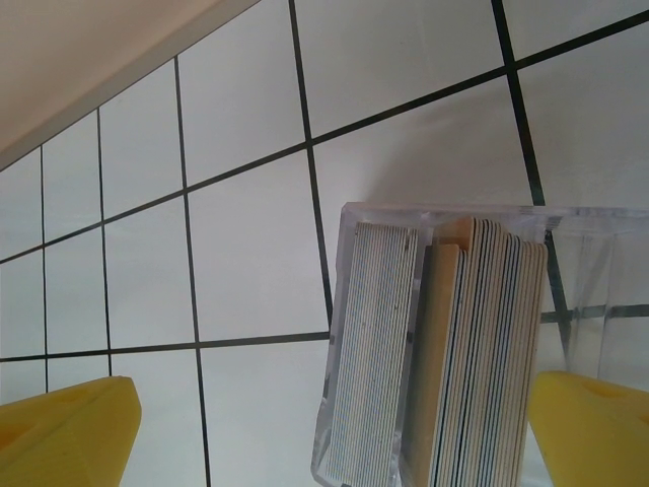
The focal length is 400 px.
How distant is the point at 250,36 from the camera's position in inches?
9.38

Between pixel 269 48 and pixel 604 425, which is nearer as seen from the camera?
pixel 604 425

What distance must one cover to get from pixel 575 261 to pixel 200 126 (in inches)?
8.75

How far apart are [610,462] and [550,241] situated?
0.10 metres

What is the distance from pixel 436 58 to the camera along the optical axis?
0.18 m

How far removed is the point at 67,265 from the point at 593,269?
374 millimetres

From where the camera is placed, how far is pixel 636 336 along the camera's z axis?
13.4 cm

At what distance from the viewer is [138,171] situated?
29.2 cm

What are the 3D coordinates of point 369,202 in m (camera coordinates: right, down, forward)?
(0.021, -0.021, 0.190)

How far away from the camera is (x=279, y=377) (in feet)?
0.70

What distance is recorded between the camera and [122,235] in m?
0.30

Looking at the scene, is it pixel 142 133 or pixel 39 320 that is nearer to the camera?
pixel 142 133

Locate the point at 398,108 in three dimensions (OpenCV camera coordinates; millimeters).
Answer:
(34, -65, 185)

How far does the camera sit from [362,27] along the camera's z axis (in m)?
0.20

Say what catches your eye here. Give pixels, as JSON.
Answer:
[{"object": "cards", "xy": [446, 355]}, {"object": "clear tray", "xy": [446, 212]}]

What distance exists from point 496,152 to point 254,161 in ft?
0.43

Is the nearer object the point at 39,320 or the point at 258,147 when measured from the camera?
the point at 258,147

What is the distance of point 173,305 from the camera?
26.2 centimetres
